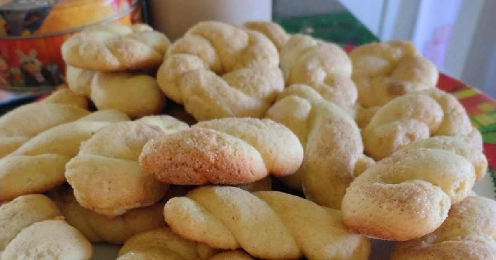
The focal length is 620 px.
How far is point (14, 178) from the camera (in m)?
0.283
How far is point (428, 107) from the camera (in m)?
0.321
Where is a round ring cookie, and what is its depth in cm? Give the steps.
Pixel: (222, 153)
Endpoints: (139, 159), (301, 147)
Size in the image = √((301 - 139)² + (159 - 147)²) = 162 px
Real size ≈ 6.8 cm
Distance from the camera = focal length · real size / size in the image = 620 · 6.8 / 162 = 26.0 cm
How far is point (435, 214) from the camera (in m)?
0.235
